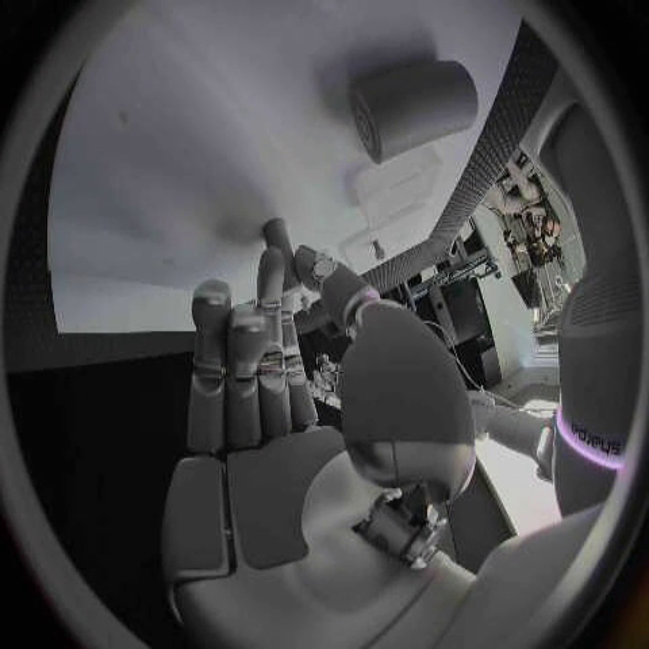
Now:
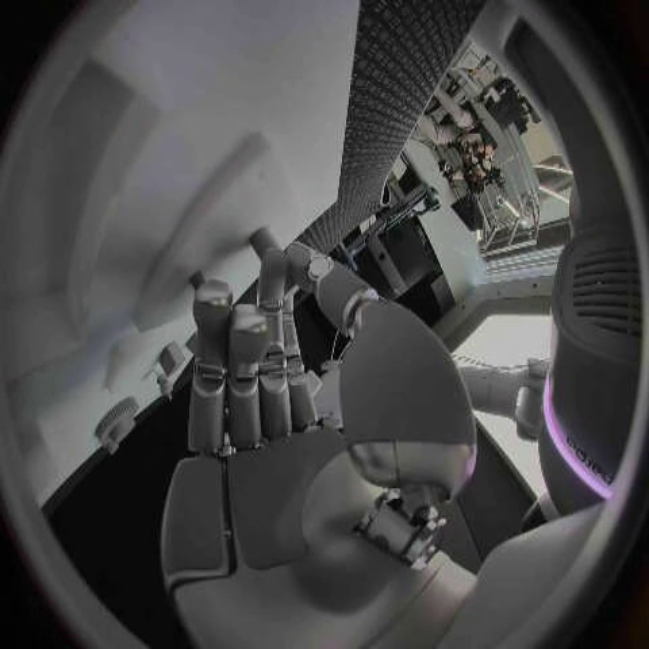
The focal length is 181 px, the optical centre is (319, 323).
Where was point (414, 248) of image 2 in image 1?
[470, 307]
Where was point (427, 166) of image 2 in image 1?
[493, 234]
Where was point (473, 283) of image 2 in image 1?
[523, 363]
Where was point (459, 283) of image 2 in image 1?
[508, 360]
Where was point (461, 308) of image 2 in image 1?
[508, 387]
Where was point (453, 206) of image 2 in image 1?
[513, 278]
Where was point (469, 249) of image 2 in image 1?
[523, 326]
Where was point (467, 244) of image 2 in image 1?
[521, 320]
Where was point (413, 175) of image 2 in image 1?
[478, 239]
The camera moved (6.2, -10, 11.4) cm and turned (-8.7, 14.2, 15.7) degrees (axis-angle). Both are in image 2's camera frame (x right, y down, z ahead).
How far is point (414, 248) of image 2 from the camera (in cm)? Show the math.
Match in image 1: (470, 307)
Lens distortion: too large to triangulate
Depth by eye ≈ 98.2 cm
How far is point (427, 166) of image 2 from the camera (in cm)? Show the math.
Match in image 1: (493, 234)
Lens distortion: too large to triangulate
Depth by eye ≈ 207.4 cm
